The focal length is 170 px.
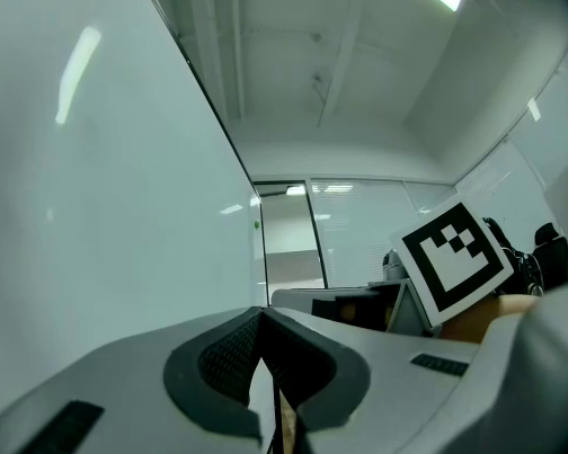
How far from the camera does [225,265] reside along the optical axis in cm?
29.5

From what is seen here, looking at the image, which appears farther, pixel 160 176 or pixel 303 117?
pixel 303 117

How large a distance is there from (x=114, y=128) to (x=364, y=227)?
1.713 metres

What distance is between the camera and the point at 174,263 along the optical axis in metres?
0.162

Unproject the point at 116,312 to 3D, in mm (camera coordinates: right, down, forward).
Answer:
(-121, 66, 82)

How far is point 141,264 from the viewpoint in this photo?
117 mm

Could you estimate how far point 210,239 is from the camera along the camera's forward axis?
0.829 ft

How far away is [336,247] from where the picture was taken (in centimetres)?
143.1

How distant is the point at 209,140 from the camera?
11.42 inches

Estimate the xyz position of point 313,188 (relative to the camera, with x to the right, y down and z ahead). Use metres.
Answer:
(0.292, -0.369, 1.628)

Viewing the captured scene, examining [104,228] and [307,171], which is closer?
[104,228]

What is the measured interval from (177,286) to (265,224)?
10.608 feet

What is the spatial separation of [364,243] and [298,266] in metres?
2.072

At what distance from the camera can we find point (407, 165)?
6.784ft

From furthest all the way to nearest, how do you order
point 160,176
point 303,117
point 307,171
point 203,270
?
point 303,117 → point 307,171 → point 203,270 → point 160,176

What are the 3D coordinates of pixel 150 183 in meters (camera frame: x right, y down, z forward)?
(-0.135, -0.045, 0.138)

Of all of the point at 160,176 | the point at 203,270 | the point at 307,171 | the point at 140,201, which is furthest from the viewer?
the point at 307,171

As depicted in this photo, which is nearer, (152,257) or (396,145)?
(152,257)

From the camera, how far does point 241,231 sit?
16.40 inches

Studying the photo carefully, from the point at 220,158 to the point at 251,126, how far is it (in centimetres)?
190.1

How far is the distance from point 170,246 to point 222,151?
0.281 meters

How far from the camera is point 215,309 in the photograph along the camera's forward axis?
9.10 inches

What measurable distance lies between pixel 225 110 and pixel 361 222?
1910mm
